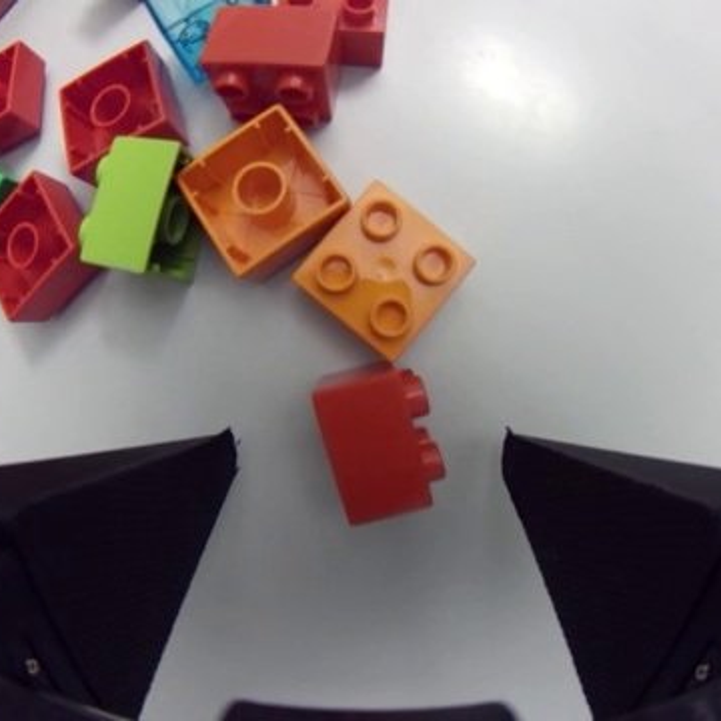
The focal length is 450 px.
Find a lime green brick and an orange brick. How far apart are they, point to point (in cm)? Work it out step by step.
Lime green brick: at (139, 239), depth ≈ 9.1 cm
Orange brick: at (383, 271), depth ≈ 10.5 cm
Offset in the image plane ≈ 5.5 cm
Depth offset = 10.5 - 9.1 = 1.4 cm
Straight-line distance = sqrt(offset in the image plane^2 + depth offset^2) = sqrt(5.5^2 + 1.4^2) = 5.7 cm
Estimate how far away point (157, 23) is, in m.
0.092
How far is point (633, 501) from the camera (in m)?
0.053
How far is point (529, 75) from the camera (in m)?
0.123
